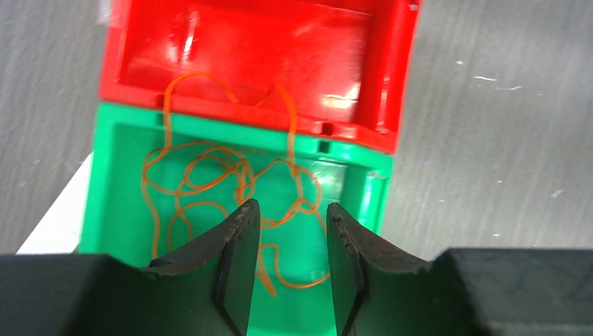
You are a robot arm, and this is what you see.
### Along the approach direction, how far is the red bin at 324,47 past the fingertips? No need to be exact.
The fingertips would come level with the red bin at 324,47 after a forward move of 15 cm.

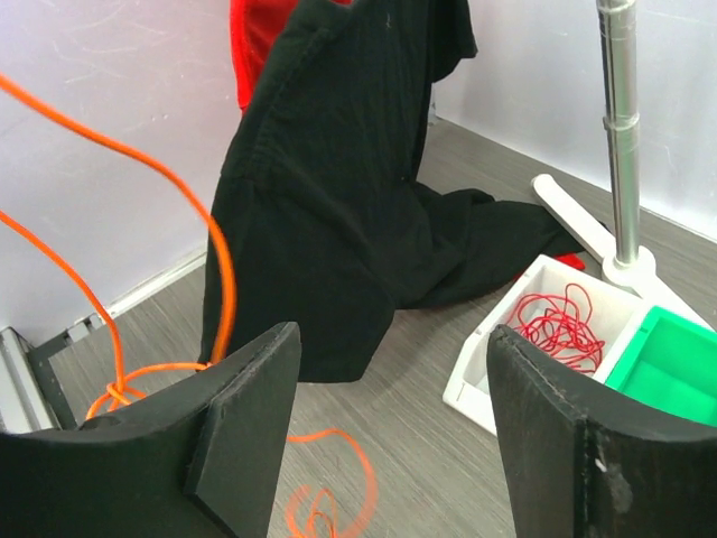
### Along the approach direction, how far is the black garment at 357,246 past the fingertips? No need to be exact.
The fingertips would come level with the black garment at 357,246 after a forward move of 19 cm.

